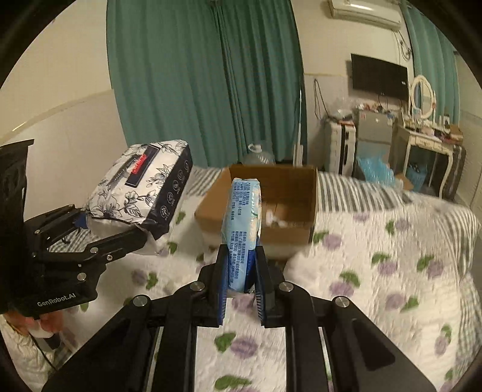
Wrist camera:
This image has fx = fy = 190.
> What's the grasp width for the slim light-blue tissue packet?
24 mm.
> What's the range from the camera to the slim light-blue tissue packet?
115 mm.
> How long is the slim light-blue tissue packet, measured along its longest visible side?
71 mm.
